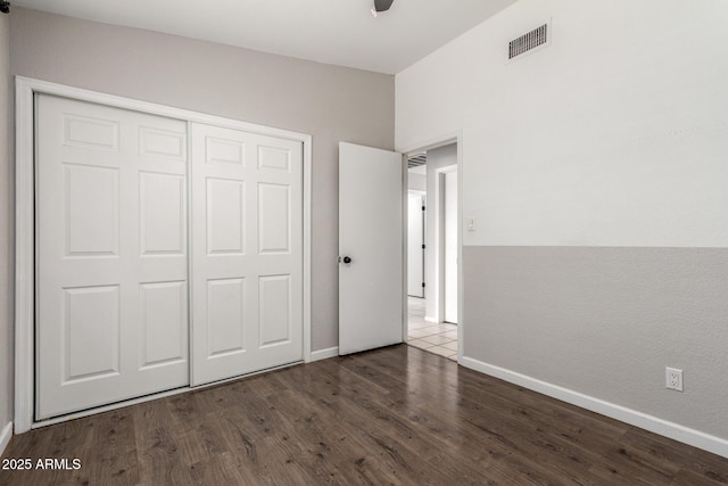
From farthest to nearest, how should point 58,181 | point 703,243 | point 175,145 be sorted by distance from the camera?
1. point 175,145
2. point 58,181
3. point 703,243

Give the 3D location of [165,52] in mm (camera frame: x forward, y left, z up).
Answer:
(2592, 1476, 1413)

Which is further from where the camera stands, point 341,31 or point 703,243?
point 341,31

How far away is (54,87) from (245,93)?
1.23 m

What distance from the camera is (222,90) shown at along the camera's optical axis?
2818 millimetres

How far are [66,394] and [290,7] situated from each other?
3.01 m

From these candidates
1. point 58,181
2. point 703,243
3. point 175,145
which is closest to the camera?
point 703,243

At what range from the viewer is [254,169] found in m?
2.97

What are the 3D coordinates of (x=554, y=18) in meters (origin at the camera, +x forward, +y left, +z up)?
(2.45, -1.34, 1.57)

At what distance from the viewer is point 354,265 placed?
3.46 meters

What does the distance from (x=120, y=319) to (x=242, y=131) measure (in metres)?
1.69

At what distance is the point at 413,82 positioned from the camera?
3.61 meters

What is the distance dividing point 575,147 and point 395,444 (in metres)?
2.20

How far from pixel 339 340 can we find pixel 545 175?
228 centimetres

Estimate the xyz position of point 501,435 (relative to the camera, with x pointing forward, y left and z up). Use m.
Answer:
(2.00, -0.79, -1.10)

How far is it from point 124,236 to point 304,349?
5.66 feet

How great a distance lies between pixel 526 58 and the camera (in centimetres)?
262

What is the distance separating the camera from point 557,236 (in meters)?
2.46

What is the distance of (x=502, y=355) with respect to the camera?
281cm

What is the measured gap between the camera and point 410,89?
144 inches

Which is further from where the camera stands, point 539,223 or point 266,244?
point 266,244

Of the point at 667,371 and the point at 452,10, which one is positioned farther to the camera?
the point at 452,10

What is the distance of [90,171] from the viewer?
233cm
